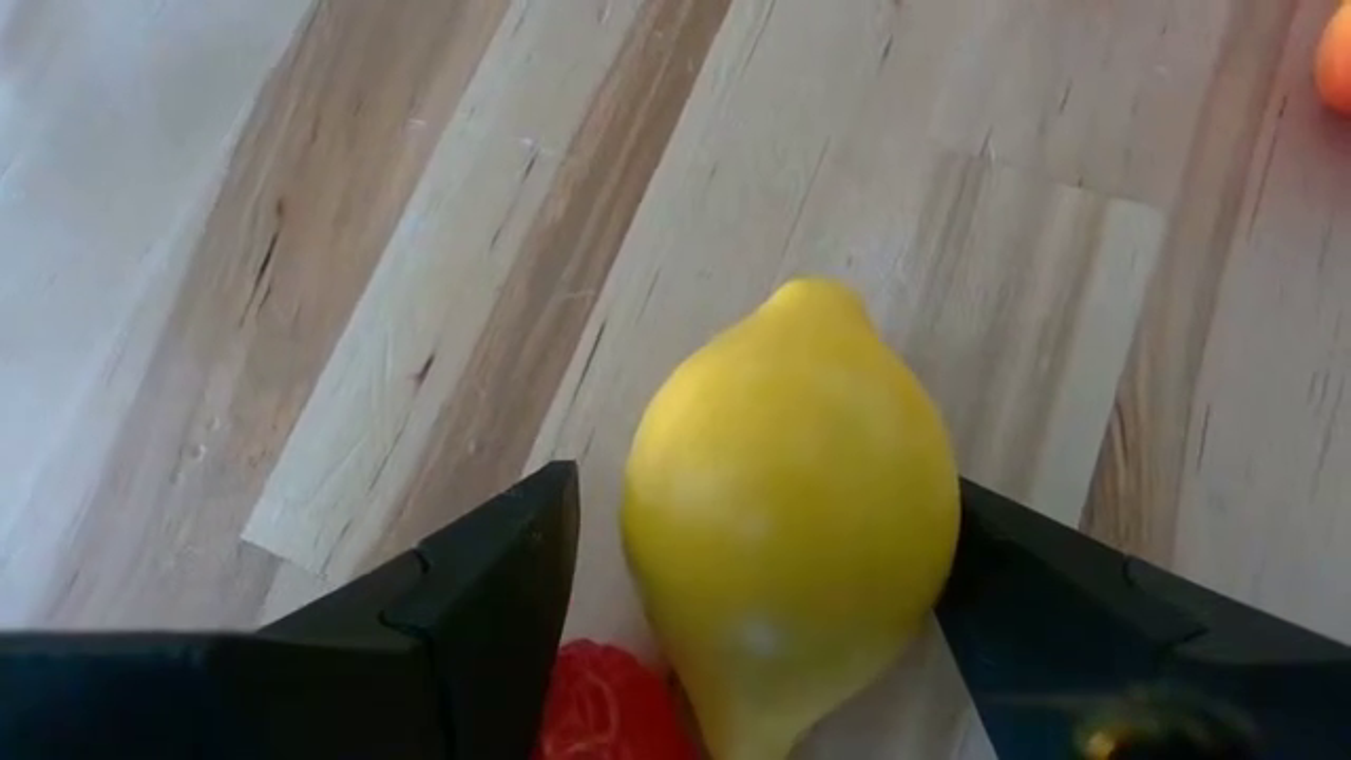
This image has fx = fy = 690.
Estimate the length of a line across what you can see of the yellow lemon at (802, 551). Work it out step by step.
Actual size ≈ 4.5 cm
Edge pixels: (675, 370), (885, 668)
Size in the image = √((885 − 675)² + (668 − 370)²) = 365 px
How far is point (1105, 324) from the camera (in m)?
0.11
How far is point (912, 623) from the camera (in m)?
0.08
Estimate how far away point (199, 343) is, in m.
0.13
